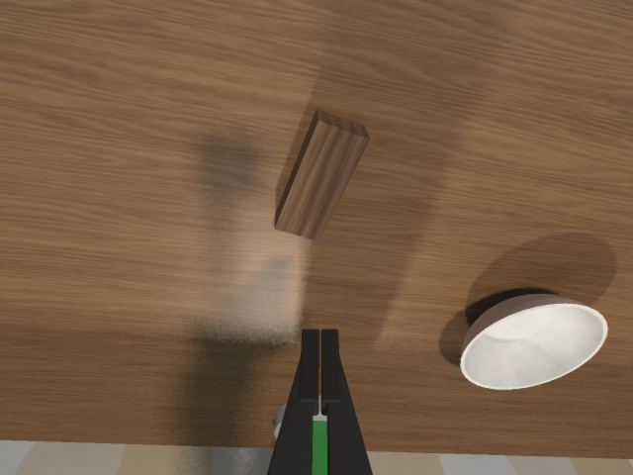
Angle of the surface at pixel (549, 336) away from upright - 50 deg
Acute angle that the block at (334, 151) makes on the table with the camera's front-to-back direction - 26 deg
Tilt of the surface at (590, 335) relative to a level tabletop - 65 deg
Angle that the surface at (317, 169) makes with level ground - 0 deg
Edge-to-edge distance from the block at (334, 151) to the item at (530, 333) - 5.8 inches
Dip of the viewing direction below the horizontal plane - 52 deg
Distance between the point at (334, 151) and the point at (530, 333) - 10.4 inches
